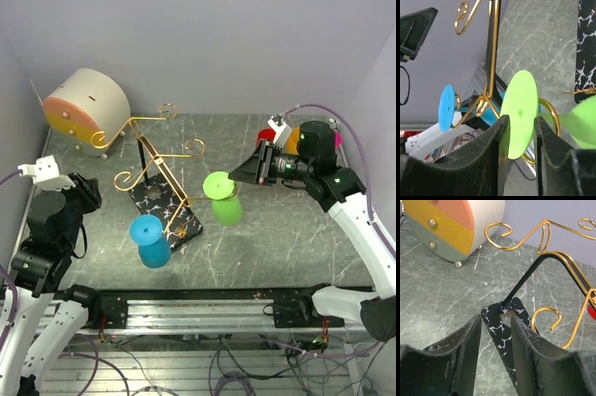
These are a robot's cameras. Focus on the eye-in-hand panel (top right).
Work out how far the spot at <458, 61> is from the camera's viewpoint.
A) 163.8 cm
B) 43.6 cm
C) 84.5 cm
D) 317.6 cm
C)
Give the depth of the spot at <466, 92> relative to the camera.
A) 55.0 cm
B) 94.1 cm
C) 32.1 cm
B)
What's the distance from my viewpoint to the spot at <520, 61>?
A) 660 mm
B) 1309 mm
A)
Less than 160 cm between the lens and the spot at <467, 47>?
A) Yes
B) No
A)
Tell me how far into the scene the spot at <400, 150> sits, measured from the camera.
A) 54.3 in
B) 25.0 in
B)
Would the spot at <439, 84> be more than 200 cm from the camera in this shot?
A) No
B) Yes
A)
